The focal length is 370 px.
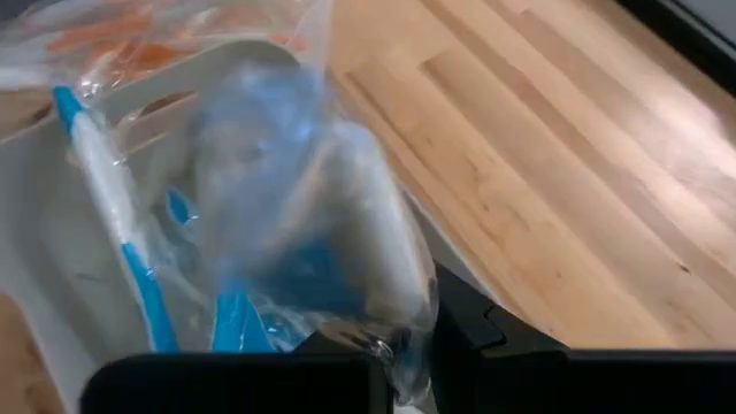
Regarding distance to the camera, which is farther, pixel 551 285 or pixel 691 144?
pixel 691 144

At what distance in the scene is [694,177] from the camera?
246 millimetres

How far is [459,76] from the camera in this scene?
261 mm

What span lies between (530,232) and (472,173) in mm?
50

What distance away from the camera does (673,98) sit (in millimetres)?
270

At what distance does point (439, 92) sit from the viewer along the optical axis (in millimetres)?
255

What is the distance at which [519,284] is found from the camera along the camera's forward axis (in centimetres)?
20.9

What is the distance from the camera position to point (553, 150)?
0.245 m

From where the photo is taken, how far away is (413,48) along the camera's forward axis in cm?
26.7

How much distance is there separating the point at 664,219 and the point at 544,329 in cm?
11.3

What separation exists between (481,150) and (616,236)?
0.097m

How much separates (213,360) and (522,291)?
7.97 inches

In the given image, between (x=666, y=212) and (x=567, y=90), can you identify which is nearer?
(x=666, y=212)

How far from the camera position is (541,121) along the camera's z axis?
0.829 feet

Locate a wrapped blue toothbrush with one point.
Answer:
(305, 246)

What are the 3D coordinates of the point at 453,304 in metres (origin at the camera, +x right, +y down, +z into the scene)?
(0.015, 0.019, 0.073)

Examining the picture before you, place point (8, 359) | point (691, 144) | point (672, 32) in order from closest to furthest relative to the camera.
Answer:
point (8, 359)
point (691, 144)
point (672, 32)

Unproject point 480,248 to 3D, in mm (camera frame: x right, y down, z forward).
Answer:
(61, 25, 215)
